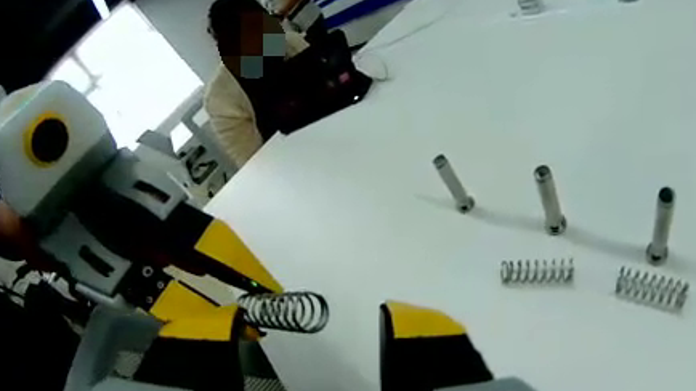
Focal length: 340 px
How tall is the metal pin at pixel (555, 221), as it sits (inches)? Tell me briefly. I'd say 2.2 in.
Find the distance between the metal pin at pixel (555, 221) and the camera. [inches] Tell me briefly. 7.2 in or so.
